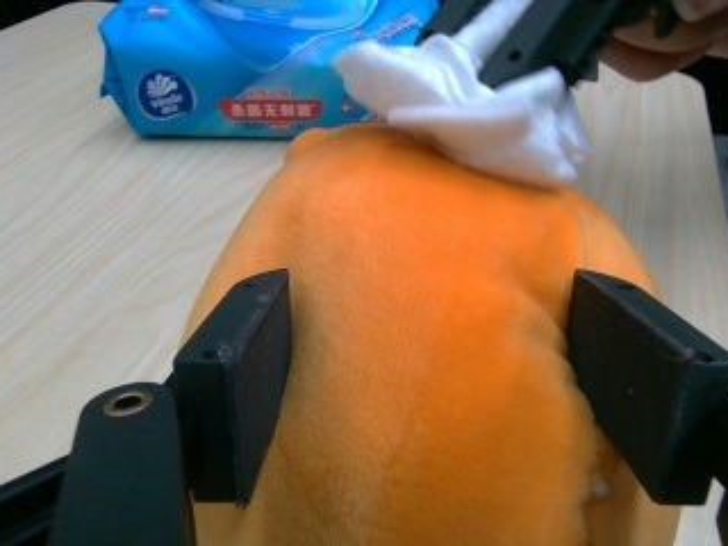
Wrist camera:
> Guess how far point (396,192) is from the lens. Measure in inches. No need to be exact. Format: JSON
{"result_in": 4}
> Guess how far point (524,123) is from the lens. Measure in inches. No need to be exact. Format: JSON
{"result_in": 4}
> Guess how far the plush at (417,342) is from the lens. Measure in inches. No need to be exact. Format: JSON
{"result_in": 3}
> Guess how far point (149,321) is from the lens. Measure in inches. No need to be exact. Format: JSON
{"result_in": 8}
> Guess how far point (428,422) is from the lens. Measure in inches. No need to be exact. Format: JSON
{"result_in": 3}
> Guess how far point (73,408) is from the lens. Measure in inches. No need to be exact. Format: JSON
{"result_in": 7}
